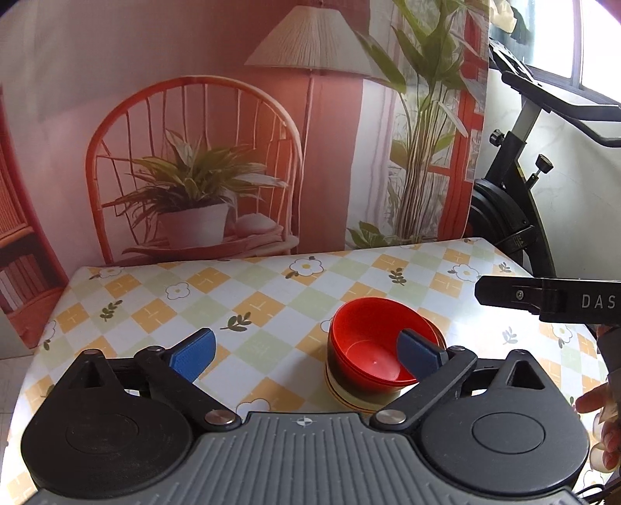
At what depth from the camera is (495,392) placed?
0.061 metres

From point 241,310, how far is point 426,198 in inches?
21.69

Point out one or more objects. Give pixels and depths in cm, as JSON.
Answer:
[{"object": "exercise bike", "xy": [516, 186], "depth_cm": 67.3}, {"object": "bench", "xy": [271, 310], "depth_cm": 42.2}, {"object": "red bowl", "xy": [372, 349], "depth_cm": 32.4}]

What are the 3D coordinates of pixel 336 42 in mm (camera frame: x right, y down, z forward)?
(58, -399, 411)

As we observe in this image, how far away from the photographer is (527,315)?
409 mm

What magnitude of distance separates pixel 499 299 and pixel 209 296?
1.307ft

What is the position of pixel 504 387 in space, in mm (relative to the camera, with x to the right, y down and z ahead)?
(58, 36, 63)

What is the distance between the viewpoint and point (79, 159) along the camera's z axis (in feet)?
1.197

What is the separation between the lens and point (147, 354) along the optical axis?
90mm

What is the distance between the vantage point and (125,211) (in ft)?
1.554

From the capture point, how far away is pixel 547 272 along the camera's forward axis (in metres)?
0.620

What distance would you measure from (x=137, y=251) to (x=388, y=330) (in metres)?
0.511

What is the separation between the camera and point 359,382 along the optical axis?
0.830 ft

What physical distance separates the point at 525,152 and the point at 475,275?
1.767 ft

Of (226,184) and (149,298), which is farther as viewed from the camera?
(226,184)

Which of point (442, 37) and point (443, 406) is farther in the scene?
point (442, 37)

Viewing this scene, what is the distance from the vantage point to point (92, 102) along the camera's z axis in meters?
0.318

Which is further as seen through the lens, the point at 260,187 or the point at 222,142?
the point at 260,187
